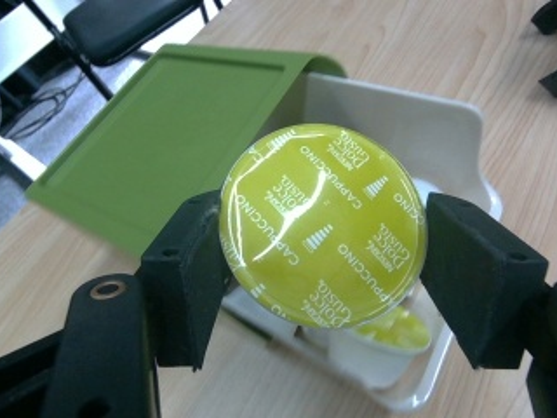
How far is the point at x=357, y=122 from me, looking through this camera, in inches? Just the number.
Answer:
8.9
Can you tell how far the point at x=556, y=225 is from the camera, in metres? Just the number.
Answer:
0.243
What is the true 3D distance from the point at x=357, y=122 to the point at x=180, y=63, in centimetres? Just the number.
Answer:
12.1
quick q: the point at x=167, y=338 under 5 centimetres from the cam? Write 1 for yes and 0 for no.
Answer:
0
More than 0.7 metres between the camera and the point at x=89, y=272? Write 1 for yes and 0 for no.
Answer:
0
